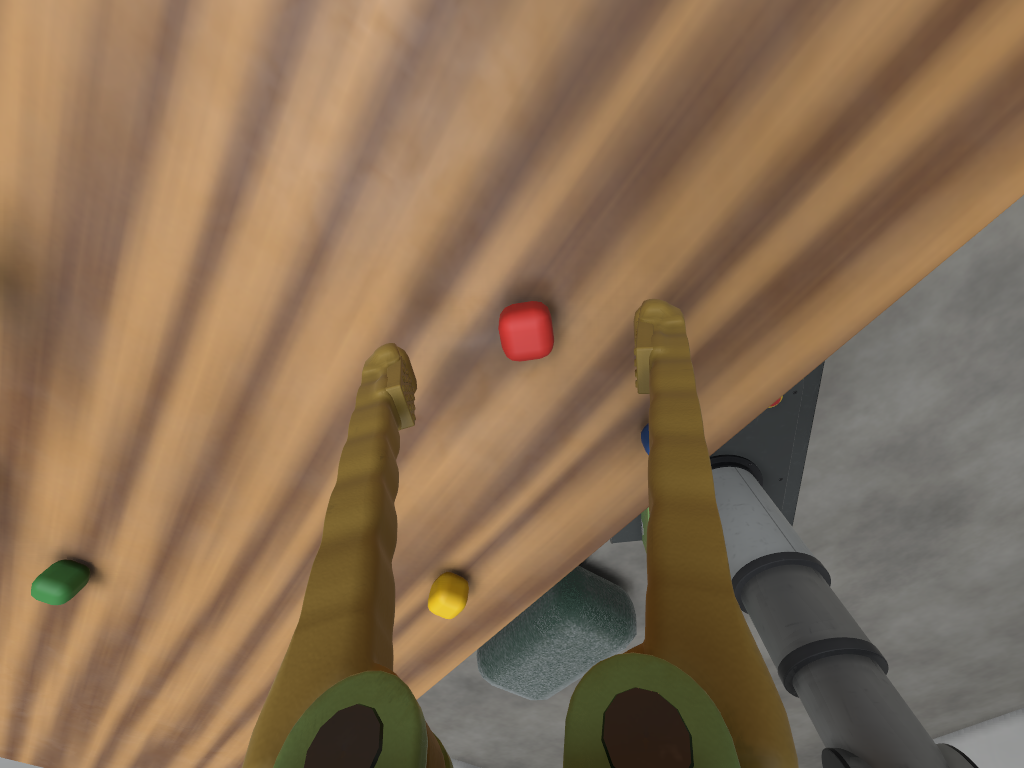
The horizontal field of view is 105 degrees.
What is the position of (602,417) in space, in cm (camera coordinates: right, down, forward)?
(5.4, 2.0, 23.3)

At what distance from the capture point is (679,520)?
0.226 ft

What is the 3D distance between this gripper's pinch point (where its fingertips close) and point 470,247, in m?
0.058

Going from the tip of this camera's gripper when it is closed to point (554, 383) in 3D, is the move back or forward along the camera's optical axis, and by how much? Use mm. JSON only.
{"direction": "forward", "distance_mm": 51}

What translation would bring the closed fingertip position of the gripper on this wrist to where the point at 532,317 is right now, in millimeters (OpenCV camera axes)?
(6, -15, 8)

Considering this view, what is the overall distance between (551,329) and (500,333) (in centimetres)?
2.4

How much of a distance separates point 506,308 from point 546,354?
0.098 feet

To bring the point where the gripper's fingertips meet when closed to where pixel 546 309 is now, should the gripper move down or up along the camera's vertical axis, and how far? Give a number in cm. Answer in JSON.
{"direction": "up", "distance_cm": 2.0}

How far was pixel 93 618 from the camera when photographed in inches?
13.81

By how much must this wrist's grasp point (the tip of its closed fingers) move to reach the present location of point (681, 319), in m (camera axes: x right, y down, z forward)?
(0.059, -0.008, -0.029)

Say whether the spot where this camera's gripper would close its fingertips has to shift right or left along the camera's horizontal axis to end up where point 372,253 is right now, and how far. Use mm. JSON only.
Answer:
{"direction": "left", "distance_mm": 72}

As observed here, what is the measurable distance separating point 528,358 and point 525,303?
27 millimetres

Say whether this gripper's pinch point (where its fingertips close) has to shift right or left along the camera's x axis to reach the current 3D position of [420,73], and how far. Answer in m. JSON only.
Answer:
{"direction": "left", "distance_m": 0.040}

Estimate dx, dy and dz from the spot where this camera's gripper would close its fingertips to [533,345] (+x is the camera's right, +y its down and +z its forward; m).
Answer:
(0.007, -0.002, 0.012)

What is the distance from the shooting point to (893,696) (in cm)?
51.1

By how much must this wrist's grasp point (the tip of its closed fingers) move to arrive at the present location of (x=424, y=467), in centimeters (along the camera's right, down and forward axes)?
(-6.1, 7.0, 8.3)

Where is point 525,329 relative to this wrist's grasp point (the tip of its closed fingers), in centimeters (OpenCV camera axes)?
(0.3, -0.9, 0.8)

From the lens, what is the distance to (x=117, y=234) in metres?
0.192

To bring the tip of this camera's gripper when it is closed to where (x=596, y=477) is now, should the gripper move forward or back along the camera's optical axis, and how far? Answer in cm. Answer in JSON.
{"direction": "forward", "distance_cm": 8.2}

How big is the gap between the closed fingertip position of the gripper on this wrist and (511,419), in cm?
7.3
